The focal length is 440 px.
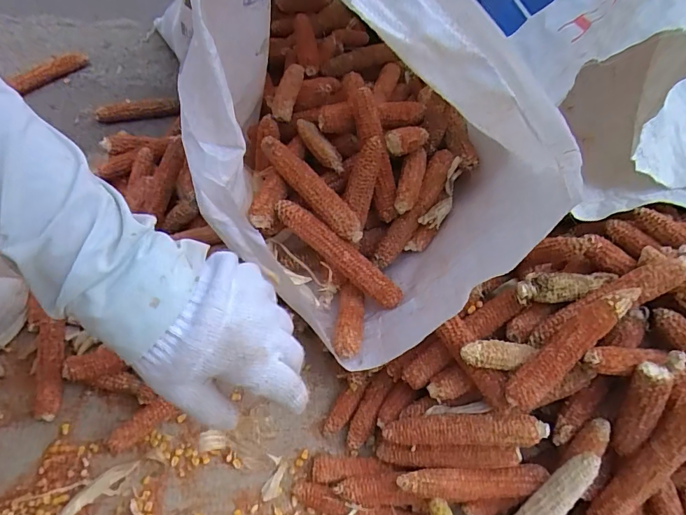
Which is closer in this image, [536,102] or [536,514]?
[536,102]

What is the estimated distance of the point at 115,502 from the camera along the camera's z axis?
1.720 feet

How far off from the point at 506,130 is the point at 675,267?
9.44 inches

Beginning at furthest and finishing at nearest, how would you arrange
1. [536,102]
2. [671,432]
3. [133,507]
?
[133,507]
[671,432]
[536,102]

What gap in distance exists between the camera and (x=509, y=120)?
1.192 feet

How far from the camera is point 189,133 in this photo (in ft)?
1.161

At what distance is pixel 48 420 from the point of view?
56.1cm

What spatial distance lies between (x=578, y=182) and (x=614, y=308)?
0.491ft

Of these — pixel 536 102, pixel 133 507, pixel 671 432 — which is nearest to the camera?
pixel 536 102

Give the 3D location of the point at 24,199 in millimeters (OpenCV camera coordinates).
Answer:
(-172, -31, 239)

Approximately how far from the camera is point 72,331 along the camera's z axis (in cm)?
62.0

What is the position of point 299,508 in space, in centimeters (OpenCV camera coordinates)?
(-5.2, 29.8, 52.5)

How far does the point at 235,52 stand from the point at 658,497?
617 mm

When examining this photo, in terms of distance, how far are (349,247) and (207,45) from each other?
9.55 inches

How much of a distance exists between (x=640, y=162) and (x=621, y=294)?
0.230 m

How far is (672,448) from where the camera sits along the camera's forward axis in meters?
0.425

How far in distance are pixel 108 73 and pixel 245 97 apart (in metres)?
0.615

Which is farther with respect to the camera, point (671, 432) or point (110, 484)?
point (110, 484)

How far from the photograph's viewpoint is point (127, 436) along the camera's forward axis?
0.535 metres

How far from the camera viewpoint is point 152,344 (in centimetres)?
26.6

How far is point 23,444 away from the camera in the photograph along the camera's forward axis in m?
0.554

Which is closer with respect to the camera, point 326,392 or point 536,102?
point 536,102

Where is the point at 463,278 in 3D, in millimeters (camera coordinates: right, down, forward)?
(120, 21, 438)
